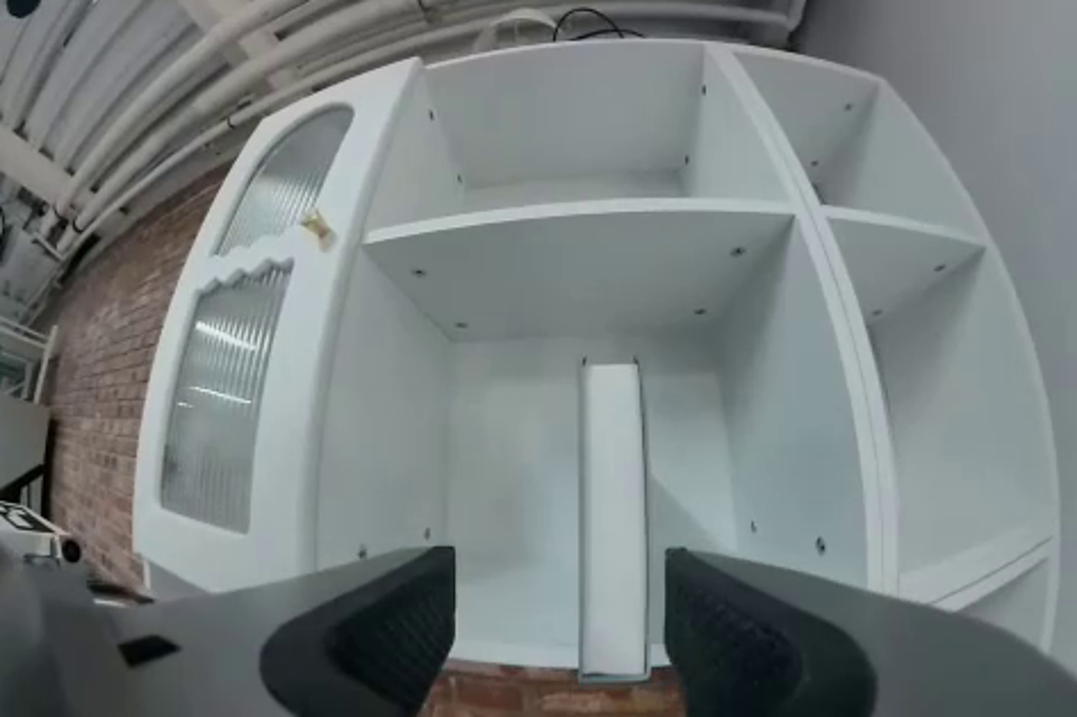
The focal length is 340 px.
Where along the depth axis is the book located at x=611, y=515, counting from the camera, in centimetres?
I'd estimate 15.9 cm.
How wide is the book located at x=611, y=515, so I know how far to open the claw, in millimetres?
Probably around 33 mm.
